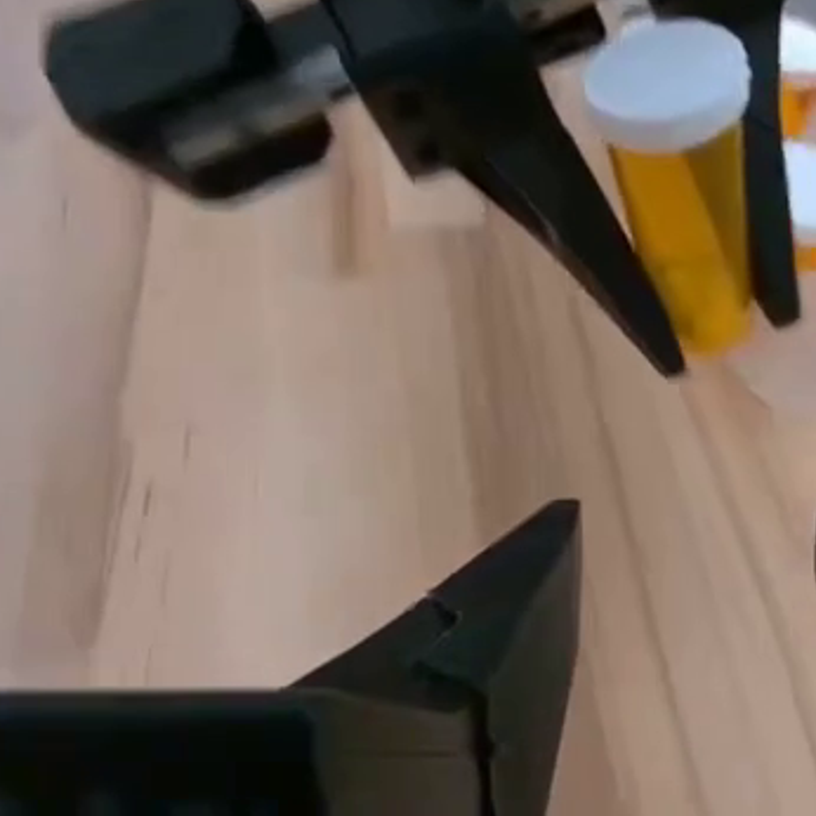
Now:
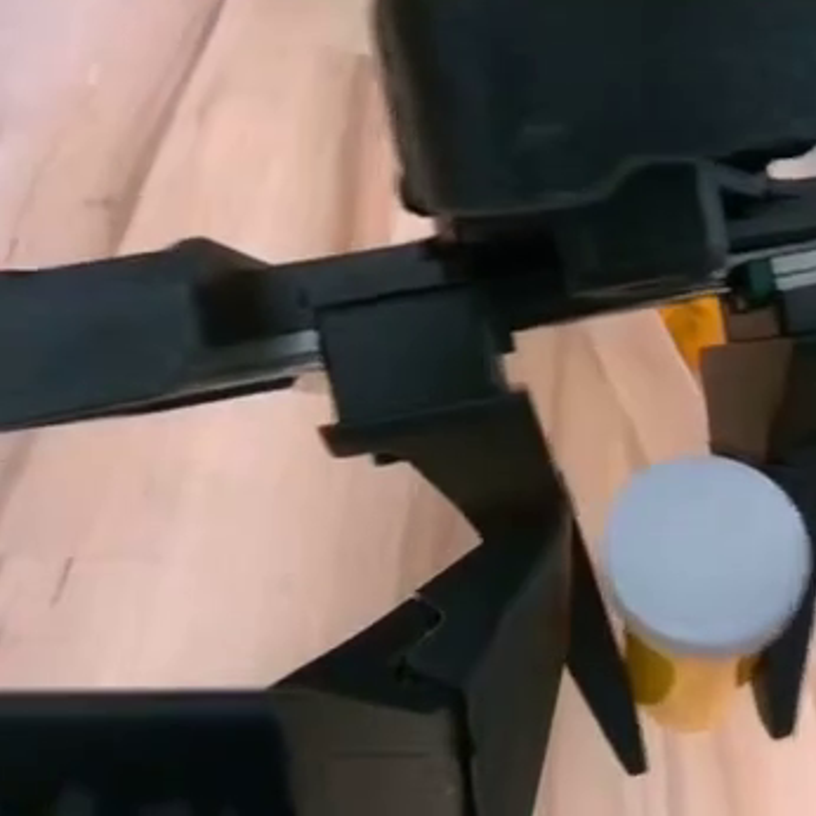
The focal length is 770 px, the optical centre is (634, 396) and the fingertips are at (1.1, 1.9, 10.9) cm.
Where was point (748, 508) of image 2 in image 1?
[702, 49]
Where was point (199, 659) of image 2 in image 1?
[317, 506]
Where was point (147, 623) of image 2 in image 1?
[264, 466]
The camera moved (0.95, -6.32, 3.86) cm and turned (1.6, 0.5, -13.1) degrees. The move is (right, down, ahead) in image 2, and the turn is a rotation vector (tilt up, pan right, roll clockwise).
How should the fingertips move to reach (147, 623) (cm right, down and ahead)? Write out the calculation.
Match in image 1: (264, 466)
Lens distortion: small
Corrected for the turn = (264, 466) rotated by (-1.6, -0.5, 13.1) degrees = (246, 401)
Parallax in y = 401 - 623 = -222 px
Pixels from centre = 401 - 396 = 5 px
Depth = (focal length × move down - pixels from centre × move ahead) / parallax = (770 × (-6.32) - 5 × 3.86) / (-222) = (-4866.4 - 19.3) / (-222) = -4885.7 / (-222) = 22.0 cm
Right of the camera ≈ -14.1 cm
Down from the camera ≈ 6.6 cm
Offset = (right, down, depth) - fingertips = (-14.1, 6.6, 22.0) - (1.1, 1.9, 10.9) = (-15.2, 4.7, 11.1) cm
Is that point where the fingertips would close? no
